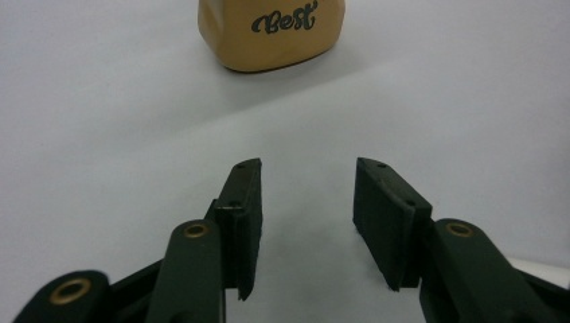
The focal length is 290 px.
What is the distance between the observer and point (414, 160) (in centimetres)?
13.6

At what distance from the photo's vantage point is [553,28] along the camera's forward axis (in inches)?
7.01

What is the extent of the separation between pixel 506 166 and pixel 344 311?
0.322ft

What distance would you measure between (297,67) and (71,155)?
0.433 ft

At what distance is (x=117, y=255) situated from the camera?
121 millimetres

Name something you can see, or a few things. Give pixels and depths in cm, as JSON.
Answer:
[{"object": "cup", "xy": [272, 31], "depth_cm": 14.5}]

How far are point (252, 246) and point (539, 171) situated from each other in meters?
0.13

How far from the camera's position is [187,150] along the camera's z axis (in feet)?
0.48

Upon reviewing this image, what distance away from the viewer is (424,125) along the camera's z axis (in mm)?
146

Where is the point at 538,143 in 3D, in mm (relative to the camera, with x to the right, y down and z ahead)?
(120, -9, 137)

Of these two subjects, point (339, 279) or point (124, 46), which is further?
point (124, 46)

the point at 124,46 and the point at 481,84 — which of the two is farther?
the point at 124,46

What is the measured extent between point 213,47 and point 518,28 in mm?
187

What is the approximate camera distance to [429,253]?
7.1cm

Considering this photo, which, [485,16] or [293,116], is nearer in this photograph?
[293,116]

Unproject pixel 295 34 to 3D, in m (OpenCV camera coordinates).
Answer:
(0.005, -0.066, 0.150)

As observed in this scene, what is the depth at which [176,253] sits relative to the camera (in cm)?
6.1

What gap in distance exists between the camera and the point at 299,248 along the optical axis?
0.12m
